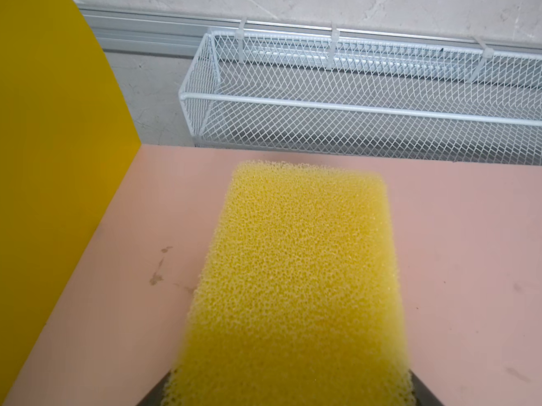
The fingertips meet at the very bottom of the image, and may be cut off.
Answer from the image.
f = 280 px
I want to know the distance between the gripper fingertips and the thick yellow sponge at column 300, row 298. Measure in cm.
Answer: It measures 3.3 cm.
